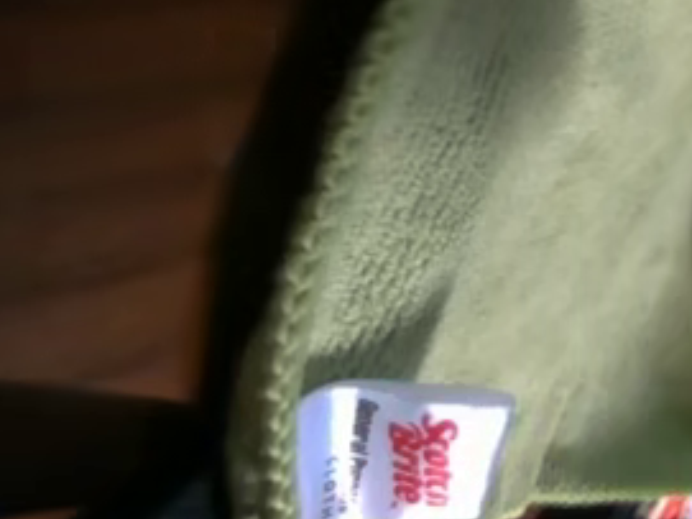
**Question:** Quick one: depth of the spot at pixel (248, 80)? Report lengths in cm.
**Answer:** 7 cm

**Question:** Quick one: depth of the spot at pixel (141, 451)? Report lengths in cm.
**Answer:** 9 cm

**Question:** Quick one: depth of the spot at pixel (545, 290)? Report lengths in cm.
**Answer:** 14 cm

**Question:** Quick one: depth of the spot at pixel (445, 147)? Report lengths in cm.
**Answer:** 9 cm

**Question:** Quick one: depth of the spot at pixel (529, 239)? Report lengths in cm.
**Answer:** 13 cm

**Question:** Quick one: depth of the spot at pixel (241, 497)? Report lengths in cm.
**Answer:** 10 cm

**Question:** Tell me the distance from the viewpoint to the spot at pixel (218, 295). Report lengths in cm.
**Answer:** 8 cm

